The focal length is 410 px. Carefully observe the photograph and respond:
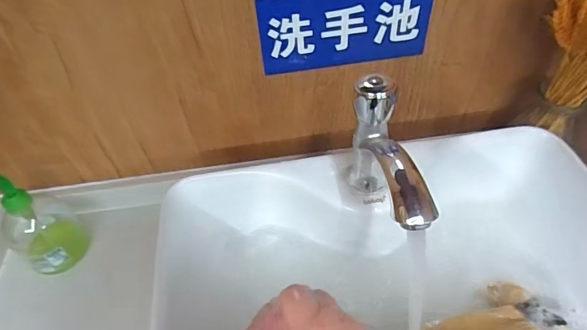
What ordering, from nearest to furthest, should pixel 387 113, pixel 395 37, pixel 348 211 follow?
pixel 387 113 → pixel 348 211 → pixel 395 37

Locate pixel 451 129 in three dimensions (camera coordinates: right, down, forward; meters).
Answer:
(0.238, -0.054, 0.637)

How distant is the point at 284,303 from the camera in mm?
333

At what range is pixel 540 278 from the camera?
47.3 cm

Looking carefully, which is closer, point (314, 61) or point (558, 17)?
point (558, 17)

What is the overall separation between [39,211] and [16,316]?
5.77 inches

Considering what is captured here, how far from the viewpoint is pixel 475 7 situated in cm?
49.2

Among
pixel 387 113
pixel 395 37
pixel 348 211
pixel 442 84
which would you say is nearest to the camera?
pixel 387 113

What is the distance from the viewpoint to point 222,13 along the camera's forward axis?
452 millimetres

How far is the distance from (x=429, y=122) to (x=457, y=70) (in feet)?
0.291

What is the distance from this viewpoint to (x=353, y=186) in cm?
46.8

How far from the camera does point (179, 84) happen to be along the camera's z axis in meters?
0.511

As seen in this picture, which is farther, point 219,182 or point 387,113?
point 219,182

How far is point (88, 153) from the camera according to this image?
571 millimetres

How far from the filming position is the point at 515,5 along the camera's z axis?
49.4 cm

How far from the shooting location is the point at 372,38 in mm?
500

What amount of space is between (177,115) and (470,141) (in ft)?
1.227

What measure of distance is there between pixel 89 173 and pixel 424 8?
0.504m

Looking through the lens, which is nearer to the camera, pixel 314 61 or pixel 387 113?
pixel 387 113

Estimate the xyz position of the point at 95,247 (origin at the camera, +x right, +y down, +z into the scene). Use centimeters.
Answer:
(-29.2, 12.1, 60.0)

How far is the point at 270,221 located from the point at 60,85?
0.990ft

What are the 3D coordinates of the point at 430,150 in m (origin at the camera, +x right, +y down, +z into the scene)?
(0.169, -0.018, 0.522)

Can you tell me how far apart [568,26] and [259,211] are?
38.3 centimetres
